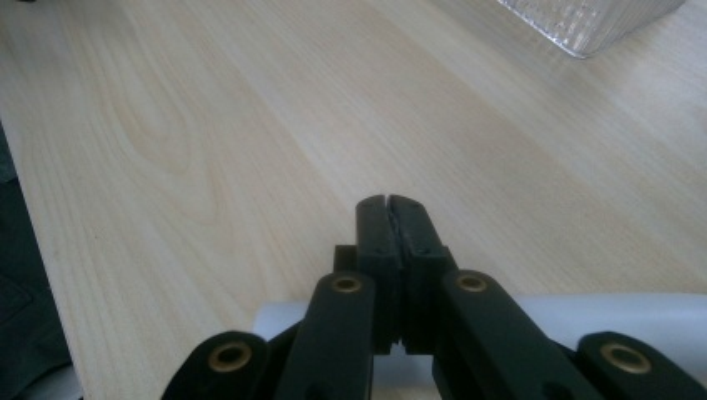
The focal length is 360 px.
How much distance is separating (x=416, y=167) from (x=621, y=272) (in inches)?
3.25

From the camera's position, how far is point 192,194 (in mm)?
154

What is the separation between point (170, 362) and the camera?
0.12 meters

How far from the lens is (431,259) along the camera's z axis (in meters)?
0.08

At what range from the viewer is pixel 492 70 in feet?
0.56

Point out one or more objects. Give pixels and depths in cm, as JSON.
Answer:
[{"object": "white tube", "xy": [602, 322], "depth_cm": 9.1}]

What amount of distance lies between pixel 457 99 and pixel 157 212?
14.0 cm

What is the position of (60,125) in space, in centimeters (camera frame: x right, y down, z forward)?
(-14.2, -3.7, 17.5)

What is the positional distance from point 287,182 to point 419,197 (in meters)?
0.06

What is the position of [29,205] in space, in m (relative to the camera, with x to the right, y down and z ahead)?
(-0.141, 0.002, 0.157)

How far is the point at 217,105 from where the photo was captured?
0.571 feet

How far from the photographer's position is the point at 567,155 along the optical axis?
0.487 feet

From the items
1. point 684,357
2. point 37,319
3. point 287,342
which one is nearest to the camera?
point 287,342

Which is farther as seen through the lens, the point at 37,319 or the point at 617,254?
the point at 37,319

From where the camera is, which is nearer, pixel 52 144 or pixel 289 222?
pixel 289 222

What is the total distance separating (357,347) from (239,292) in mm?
90

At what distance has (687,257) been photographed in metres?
0.13

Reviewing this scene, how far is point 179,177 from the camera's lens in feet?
0.52
